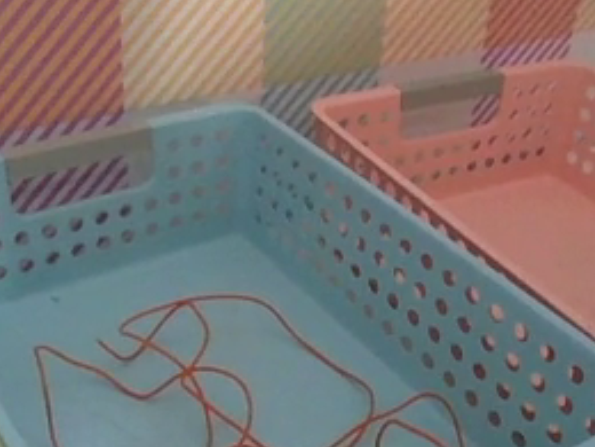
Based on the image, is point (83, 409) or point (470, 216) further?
point (470, 216)

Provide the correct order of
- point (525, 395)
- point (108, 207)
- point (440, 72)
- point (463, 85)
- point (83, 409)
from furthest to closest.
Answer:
point (440, 72), point (463, 85), point (108, 207), point (83, 409), point (525, 395)

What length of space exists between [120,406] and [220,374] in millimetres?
52

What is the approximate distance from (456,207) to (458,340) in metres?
0.196

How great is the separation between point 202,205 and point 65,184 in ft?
0.279

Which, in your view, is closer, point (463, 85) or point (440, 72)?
point (463, 85)

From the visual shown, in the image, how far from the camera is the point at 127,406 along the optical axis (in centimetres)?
40.7

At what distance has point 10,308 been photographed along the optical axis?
0.463 metres

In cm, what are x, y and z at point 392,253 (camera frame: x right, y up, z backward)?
(4.5, -1.4, -42.7)

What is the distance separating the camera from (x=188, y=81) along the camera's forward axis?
51.9cm

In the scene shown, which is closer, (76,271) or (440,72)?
(76,271)

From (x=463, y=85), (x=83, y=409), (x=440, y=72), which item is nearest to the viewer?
(x=83, y=409)

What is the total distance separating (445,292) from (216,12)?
0.213 meters

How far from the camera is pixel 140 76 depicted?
502 mm

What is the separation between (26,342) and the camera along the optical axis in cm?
44.0

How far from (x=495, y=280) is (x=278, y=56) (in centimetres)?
22.9

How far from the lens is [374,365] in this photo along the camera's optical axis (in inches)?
17.55

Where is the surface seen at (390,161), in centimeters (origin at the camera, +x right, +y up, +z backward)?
(5.7, 3.7, -55.6)

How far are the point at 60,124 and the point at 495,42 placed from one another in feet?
1.019

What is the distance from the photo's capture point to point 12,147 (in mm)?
442

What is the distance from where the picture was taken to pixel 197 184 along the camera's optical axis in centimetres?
50.5

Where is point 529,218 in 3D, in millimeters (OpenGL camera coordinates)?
(149, 2, -580)

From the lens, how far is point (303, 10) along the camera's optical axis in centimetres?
53.9
